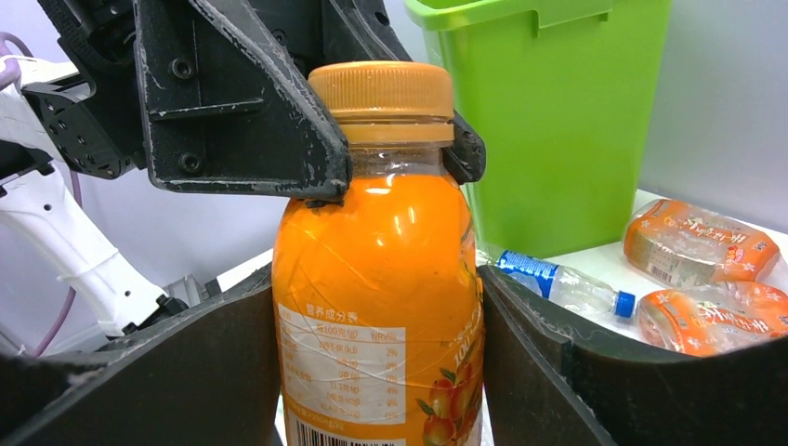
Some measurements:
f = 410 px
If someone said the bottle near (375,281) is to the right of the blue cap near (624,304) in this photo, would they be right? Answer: no
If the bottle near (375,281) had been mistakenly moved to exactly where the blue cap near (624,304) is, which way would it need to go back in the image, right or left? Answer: left
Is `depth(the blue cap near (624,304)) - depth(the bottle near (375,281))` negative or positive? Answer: positive
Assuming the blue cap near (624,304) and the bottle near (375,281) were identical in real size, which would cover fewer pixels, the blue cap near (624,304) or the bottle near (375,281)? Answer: the blue cap
